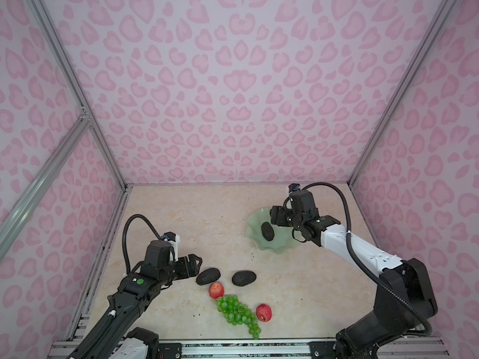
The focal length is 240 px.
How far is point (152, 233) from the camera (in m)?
0.715
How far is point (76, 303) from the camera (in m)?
0.903
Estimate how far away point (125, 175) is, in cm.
122.0
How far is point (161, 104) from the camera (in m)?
0.955
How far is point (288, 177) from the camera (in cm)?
124.9
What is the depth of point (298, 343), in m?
0.781
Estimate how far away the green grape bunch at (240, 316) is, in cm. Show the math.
Actual size ~ 17.2 cm
Edge pixels: (221, 296), (258, 336)
Size in pixels = sqrt((258 - 221)**2 + (336 - 296)**2) = 54 px
Depth = focal length * actual size / size in pixels = 240 * 17.2 / 54 = 76.4 cm
